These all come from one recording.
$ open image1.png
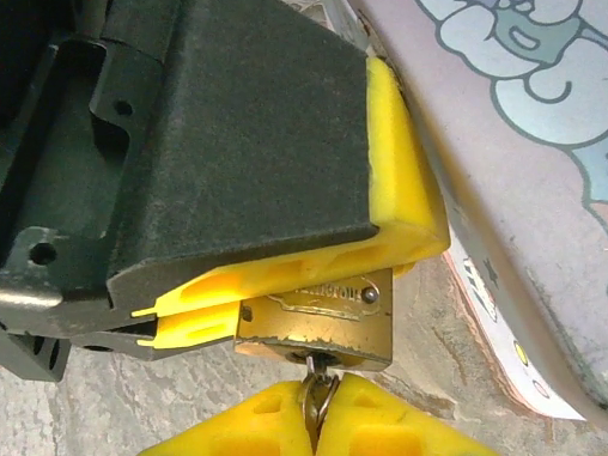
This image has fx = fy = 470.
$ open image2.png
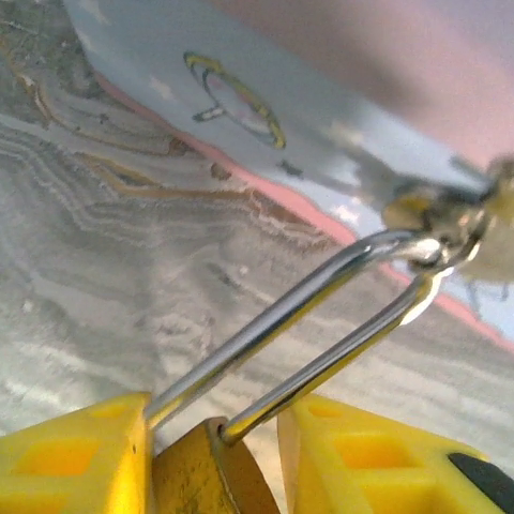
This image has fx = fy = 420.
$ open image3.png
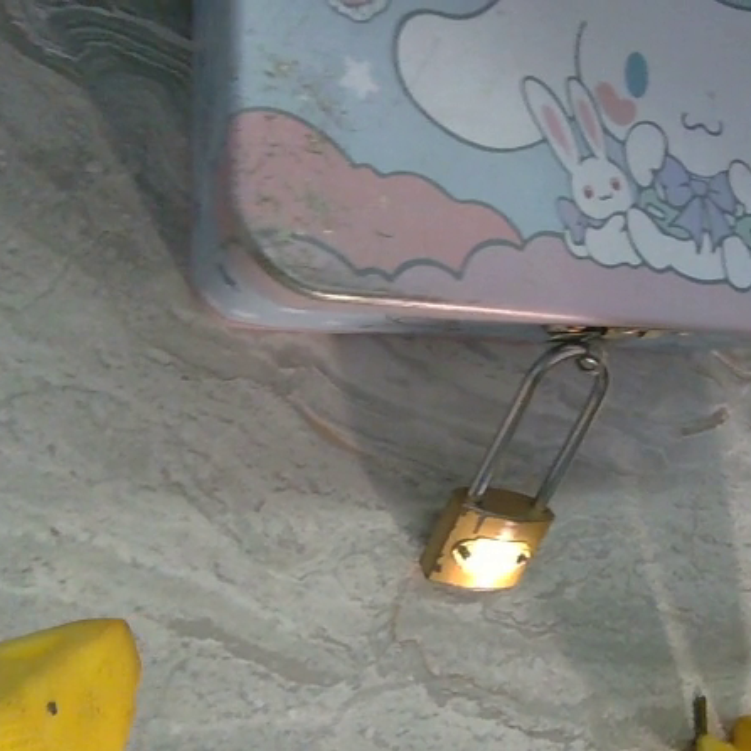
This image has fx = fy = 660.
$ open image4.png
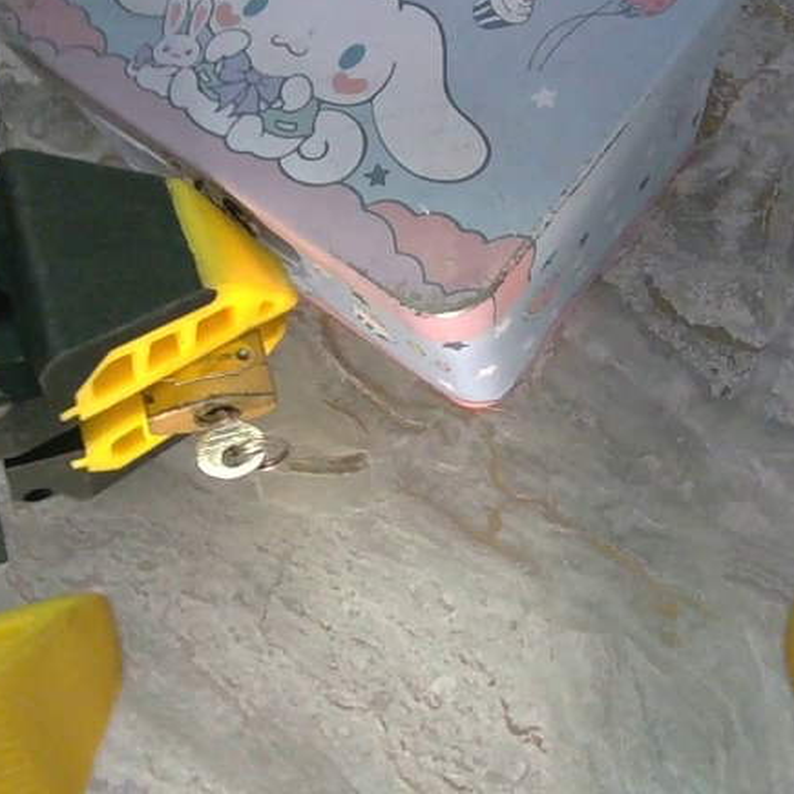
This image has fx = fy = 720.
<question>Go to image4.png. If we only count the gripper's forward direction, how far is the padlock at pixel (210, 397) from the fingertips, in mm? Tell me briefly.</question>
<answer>75 millimeters in the pointing direction.</answer>
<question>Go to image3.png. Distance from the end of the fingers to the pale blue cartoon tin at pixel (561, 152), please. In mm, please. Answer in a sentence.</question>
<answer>The pale blue cartoon tin at pixel (561, 152) is 83 millimeters away.</answer>
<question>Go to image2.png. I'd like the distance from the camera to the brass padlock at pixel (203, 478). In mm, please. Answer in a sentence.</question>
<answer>That's 78 millimeters.</answer>
